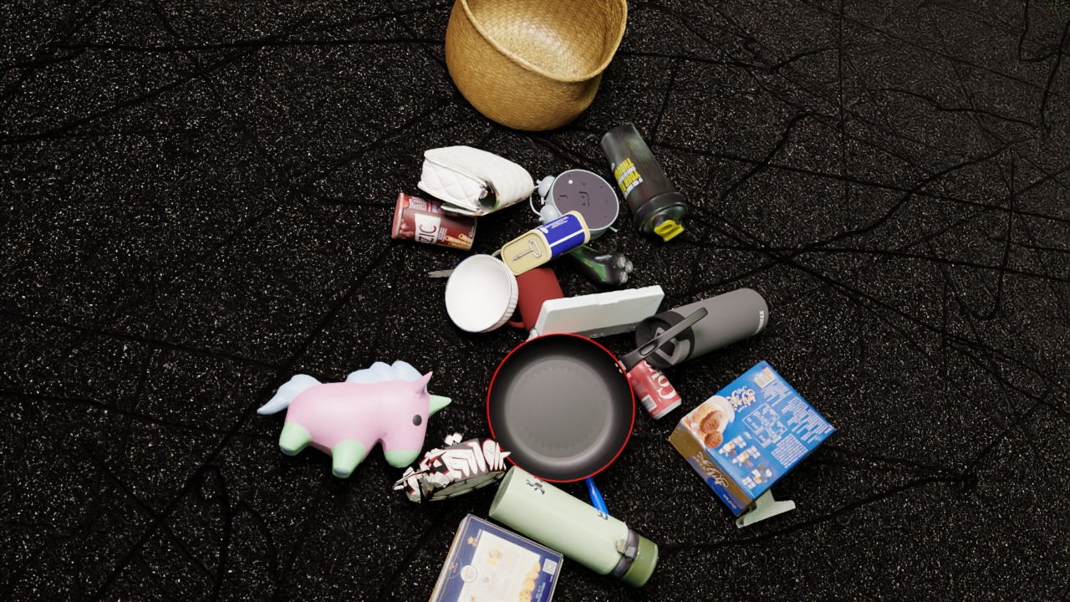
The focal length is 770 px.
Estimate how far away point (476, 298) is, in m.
1.129
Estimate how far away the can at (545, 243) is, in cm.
120.5
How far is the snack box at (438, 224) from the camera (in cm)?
119.8
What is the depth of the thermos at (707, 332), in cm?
122.8
